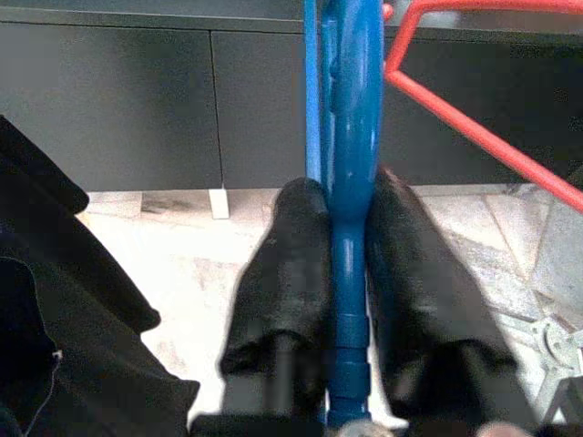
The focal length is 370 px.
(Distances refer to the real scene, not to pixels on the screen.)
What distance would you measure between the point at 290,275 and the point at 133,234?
3.140ft

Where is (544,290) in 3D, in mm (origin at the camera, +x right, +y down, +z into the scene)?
(645, 192, 923)

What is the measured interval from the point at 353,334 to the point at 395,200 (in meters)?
0.03

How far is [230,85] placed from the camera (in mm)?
503

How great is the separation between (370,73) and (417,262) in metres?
0.04

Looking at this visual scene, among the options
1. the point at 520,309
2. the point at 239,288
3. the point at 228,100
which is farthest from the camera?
the point at 520,309

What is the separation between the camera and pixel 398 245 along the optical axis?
6.3 cm

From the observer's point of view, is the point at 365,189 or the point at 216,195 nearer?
the point at 365,189

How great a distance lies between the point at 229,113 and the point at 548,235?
3.227 ft

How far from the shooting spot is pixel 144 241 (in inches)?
36.22

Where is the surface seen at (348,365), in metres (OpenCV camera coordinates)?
(0.012, 0.030, 0.073)

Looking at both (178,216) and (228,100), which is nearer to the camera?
(228,100)

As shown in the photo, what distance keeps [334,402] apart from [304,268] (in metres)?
0.03

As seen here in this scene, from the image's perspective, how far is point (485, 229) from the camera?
1024 millimetres

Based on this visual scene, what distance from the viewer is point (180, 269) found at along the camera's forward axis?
887 millimetres

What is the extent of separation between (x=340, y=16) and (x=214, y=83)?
0.47 m

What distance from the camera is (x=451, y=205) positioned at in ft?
3.50

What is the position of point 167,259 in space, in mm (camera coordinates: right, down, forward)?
(-300, 109, 896)

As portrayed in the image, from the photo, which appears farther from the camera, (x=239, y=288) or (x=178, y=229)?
(x=178, y=229)

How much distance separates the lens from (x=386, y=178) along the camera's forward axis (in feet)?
0.26

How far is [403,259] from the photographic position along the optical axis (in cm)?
6.0

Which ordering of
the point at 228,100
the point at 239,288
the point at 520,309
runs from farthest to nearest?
the point at 520,309, the point at 228,100, the point at 239,288

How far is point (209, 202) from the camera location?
100.5 cm
